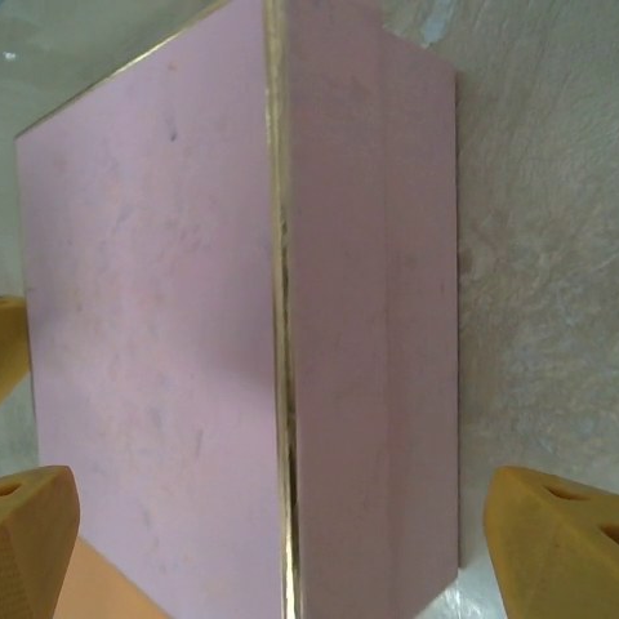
Q: distance left right from fingers to the gold strip at (x=279, y=29)? In metres, please. Format: JSON Count right as positive.
A: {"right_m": -0.001}
Q: How far should I advance the hand so its fingertips are level with the gold strip at (x=279, y=29)? In metres, please. Format: JSON
A: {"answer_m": 0.035}
Q: How big a vertical shift, in the gripper frame, aims the gripper at the gold strip at (x=279, y=29)? In metres, please. Format: JSON Positive means up.
A: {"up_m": 0.076}
